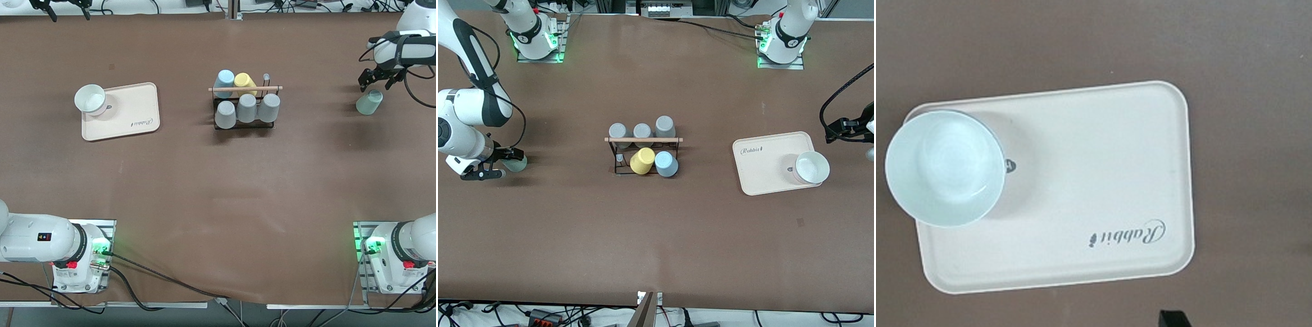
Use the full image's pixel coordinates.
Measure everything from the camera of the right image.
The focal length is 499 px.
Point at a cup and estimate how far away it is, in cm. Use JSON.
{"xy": [946, 170], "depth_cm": 53.0}
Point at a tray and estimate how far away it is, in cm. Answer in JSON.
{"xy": [1106, 181], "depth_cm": 54.7}
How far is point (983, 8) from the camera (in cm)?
51.7
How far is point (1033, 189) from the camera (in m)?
0.55
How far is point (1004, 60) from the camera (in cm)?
52.6
